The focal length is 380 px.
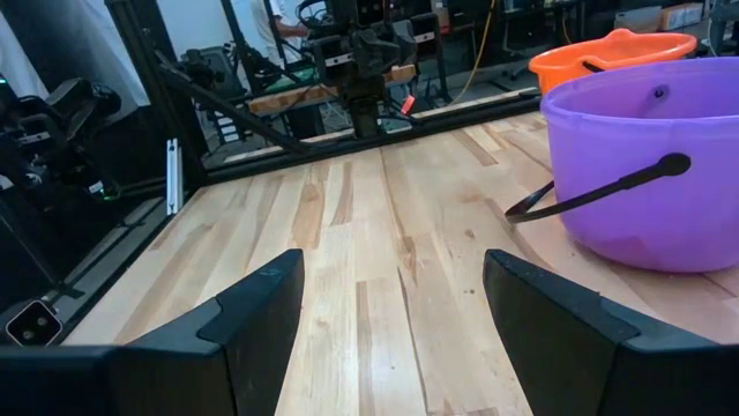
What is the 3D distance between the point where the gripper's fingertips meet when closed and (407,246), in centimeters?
30.5

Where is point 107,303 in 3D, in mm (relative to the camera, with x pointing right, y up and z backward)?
(-312, -117, -447)

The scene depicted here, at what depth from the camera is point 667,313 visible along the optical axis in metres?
0.26

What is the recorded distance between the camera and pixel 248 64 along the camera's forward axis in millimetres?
2570

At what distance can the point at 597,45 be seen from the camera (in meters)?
0.49

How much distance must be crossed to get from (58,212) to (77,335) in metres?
0.36

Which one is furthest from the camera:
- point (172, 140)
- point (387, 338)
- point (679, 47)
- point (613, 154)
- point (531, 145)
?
point (172, 140)

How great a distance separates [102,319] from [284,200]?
0.28m

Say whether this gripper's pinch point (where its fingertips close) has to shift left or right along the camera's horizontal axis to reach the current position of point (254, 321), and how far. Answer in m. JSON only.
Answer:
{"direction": "left", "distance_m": 0.031}

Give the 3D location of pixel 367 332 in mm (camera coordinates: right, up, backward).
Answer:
(0, -105, -313)

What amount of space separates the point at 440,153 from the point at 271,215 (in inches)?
11.62

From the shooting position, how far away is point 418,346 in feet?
0.95

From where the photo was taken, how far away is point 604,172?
26.6 centimetres

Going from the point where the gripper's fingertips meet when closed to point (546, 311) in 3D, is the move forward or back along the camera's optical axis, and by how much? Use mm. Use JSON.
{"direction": "back", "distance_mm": 31}

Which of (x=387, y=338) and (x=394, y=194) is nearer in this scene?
(x=387, y=338)

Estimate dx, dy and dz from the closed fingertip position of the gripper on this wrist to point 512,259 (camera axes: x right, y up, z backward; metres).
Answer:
(0.027, 0.004, 0.010)

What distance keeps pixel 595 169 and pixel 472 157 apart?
32.2 cm

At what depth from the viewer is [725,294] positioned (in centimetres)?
26.7

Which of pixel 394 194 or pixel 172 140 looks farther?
pixel 172 140

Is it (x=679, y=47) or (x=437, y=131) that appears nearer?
(x=679, y=47)

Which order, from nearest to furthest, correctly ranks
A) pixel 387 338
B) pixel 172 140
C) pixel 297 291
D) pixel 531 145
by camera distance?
pixel 297 291, pixel 387 338, pixel 531 145, pixel 172 140

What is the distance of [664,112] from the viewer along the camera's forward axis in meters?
0.35

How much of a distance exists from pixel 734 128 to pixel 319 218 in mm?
418

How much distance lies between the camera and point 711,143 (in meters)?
0.22

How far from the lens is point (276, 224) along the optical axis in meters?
0.54

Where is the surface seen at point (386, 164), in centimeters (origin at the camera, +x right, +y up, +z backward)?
(3.2, 7.1, -64.5)

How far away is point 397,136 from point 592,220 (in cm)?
48.1
